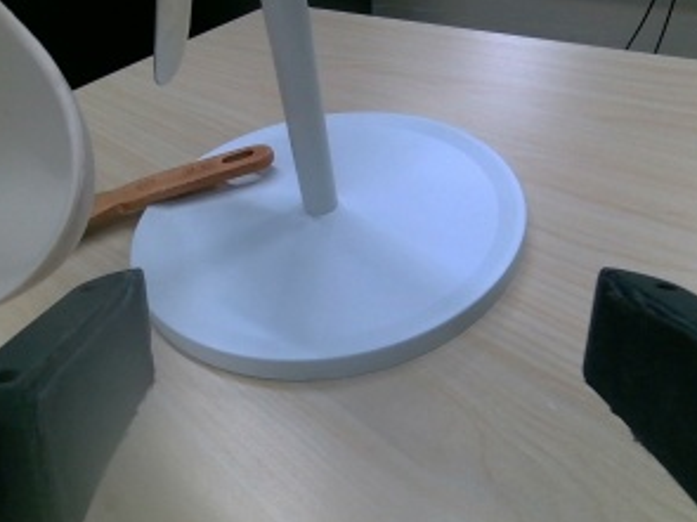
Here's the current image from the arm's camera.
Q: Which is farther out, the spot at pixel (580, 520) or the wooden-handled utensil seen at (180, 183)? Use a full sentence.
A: Between the spot at pixel (580, 520) and the wooden-handled utensil seen at (180, 183), the more distant from the lens is the wooden-handled utensil seen at (180, 183).
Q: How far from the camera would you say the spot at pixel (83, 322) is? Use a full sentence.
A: From the look of it, the spot at pixel (83, 322) is 72 millimeters from the camera.
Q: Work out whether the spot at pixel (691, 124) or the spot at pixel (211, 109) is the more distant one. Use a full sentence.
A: Of the spot at pixel (691, 124) and the spot at pixel (211, 109), the one with the larger depth is the spot at pixel (211, 109).
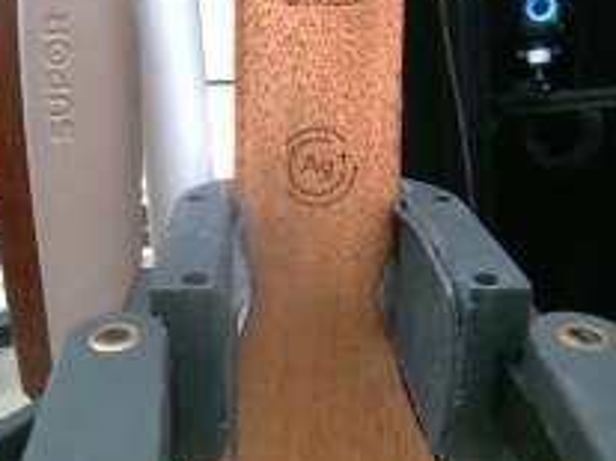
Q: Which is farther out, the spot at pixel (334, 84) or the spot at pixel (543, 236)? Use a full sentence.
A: Between the spot at pixel (334, 84) and the spot at pixel (543, 236), the more distant from the lens is the spot at pixel (543, 236).
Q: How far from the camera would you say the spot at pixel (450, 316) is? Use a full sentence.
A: From the look of it, the spot at pixel (450, 316) is 79 millimeters from the camera.
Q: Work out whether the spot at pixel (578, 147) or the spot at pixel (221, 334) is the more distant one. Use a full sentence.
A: Of the spot at pixel (578, 147) and the spot at pixel (221, 334), the one with the larger depth is the spot at pixel (578, 147).
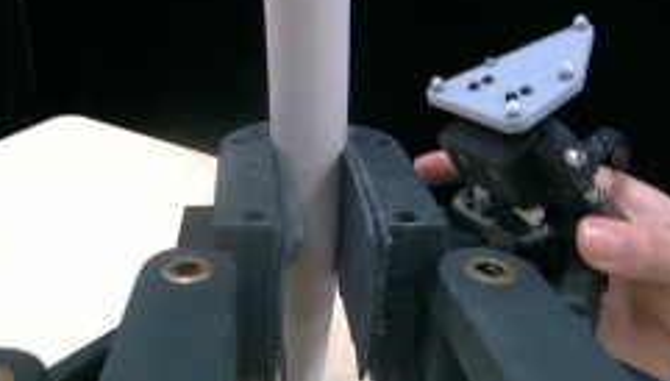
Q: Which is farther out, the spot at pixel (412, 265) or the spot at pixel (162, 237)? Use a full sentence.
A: Between the spot at pixel (412, 265) and the spot at pixel (162, 237), the more distant from the lens is the spot at pixel (162, 237).
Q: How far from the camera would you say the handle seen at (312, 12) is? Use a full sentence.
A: From the look of it, the handle seen at (312, 12) is 85 millimeters from the camera.
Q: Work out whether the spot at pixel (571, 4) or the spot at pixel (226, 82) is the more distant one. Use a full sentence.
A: Of the spot at pixel (571, 4) and the spot at pixel (226, 82), the one with the larger depth is the spot at pixel (226, 82).
